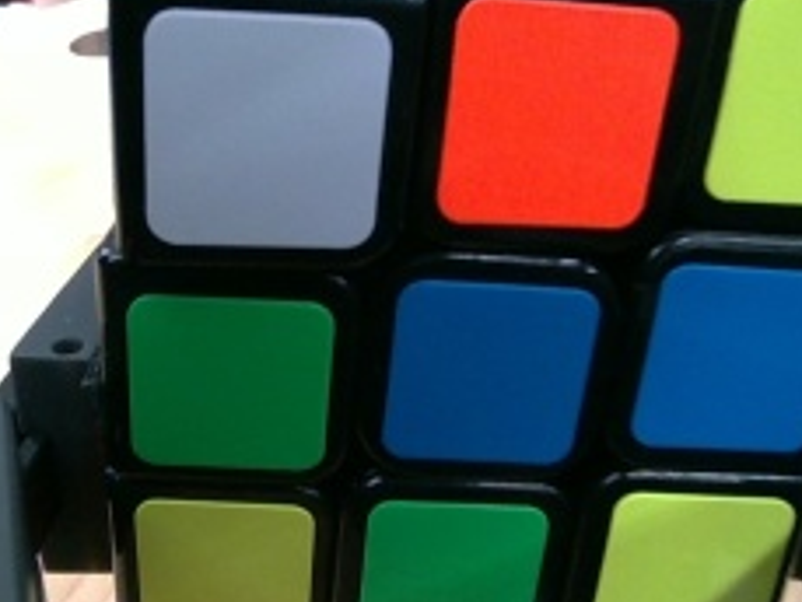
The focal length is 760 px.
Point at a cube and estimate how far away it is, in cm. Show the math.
Position in the image: (502, 299)
Opposite edges: (389, 364), (587, 382)
Apparent span = sqrt((587 - 389)**2 + (382 - 364)**2) = 199 px
Physical span ~ 1.8 cm
Distance from the camera = focal length * physical span / apparent span = 760 * 1.8 / 199 = 6.9 cm
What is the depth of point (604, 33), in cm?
5.9
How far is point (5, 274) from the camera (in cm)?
27.4
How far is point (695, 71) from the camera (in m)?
0.060
